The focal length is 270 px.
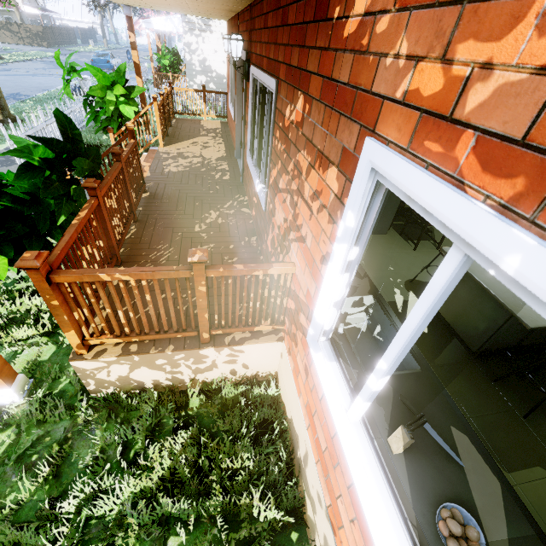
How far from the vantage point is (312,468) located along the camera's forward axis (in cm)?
211

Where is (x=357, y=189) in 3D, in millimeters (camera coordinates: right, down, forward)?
(385, -381, 1251)

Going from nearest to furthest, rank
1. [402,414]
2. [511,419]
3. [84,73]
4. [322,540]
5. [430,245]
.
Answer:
[402,414]
[322,540]
[511,419]
[430,245]
[84,73]

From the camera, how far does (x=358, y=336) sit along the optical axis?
7.02 feet

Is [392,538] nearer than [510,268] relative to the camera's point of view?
No

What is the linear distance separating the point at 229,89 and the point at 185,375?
28.4 ft

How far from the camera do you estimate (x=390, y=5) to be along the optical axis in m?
1.02

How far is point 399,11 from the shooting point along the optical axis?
972 millimetres

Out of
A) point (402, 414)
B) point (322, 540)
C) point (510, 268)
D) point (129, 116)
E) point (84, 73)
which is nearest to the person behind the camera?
point (510, 268)

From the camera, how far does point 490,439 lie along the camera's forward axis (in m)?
2.31

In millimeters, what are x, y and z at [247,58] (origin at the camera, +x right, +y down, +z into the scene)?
(-421, -3589, 4566)

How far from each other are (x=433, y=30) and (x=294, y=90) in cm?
156

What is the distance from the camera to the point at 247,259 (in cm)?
387

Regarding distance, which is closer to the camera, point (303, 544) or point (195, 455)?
point (303, 544)

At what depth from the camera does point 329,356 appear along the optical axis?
1806mm

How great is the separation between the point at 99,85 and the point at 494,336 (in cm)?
869

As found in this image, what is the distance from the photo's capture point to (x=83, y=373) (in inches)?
103

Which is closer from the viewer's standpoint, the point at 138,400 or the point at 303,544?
the point at 303,544

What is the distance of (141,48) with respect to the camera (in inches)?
2307

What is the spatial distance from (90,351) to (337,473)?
7.63ft

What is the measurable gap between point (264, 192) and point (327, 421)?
9.32ft

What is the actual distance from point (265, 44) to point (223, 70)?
15.7 meters

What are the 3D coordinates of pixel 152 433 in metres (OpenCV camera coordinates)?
(-1.22, 1.62, 2.75)
